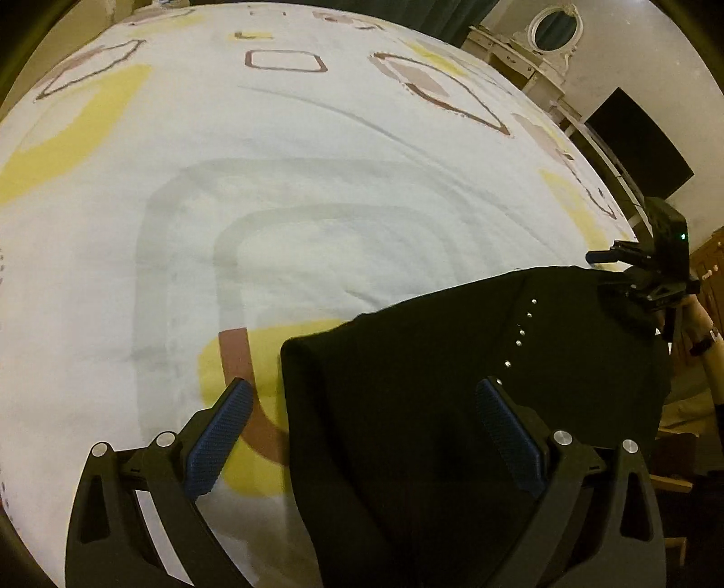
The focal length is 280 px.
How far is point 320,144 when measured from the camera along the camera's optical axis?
0.193 m

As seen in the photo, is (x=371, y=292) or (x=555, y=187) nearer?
(x=371, y=292)

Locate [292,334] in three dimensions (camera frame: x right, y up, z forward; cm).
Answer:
(-3.5, -1.6, 13.1)

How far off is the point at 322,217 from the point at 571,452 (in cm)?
16.8

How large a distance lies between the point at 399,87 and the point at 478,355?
378 mm

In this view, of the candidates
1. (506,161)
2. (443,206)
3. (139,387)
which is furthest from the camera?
(506,161)

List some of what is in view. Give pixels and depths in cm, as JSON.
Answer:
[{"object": "black pants", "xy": [453, 407], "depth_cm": 12.6}, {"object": "studs", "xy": [521, 332], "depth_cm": 16.3}, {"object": "bed", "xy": [316, 181], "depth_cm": 17.5}]

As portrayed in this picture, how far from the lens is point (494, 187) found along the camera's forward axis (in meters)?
0.262

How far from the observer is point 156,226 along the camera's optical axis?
0.123 meters

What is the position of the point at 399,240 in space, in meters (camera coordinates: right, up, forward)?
(0.022, 0.040, 0.177)

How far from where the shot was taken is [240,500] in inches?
3.50

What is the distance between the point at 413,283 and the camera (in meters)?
0.167

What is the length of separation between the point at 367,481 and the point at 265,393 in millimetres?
59

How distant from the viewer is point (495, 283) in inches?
6.90

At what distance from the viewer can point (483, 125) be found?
1.170 ft

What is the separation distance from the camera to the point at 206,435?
0.068m

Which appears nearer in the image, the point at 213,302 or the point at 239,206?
the point at 213,302

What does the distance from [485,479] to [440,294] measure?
0.107m
